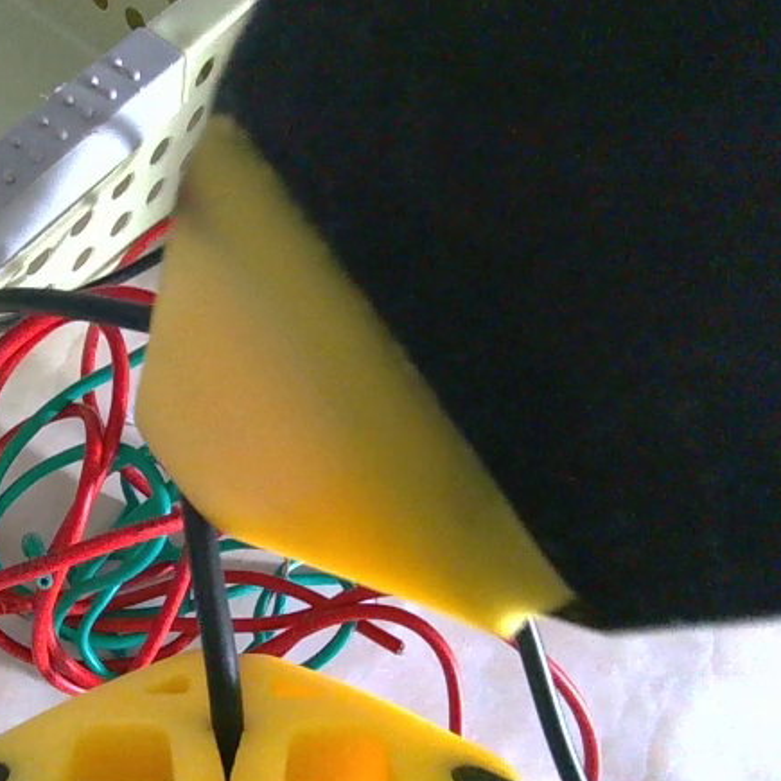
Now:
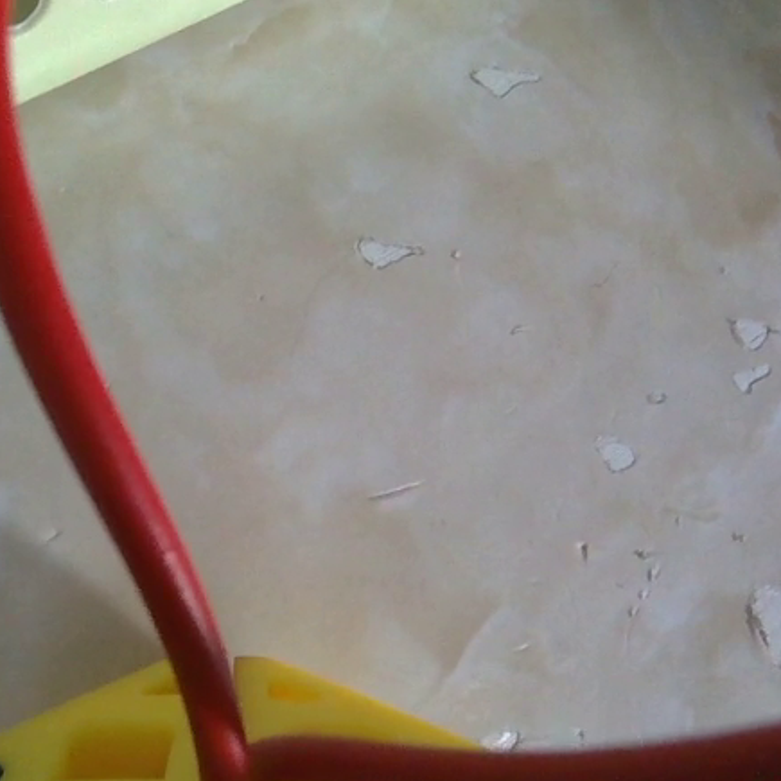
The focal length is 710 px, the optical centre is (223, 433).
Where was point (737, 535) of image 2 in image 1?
hidden
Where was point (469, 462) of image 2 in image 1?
hidden
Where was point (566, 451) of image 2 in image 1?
hidden
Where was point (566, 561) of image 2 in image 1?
out of view
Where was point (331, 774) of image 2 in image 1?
on the gripper
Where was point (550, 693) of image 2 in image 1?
out of view
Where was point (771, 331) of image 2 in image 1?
hidden
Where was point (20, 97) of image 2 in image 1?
out of view
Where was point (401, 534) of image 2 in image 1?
out of view
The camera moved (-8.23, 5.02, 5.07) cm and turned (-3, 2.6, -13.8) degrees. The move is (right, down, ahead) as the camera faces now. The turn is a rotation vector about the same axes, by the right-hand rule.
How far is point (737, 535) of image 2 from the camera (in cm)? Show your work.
In image 1: hidden, so can't triangulate
Depth ~ 12.6 cm
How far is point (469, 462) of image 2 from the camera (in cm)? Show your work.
In image 1: hidden, so can't triangulate
Depth ~ 11.6 cm
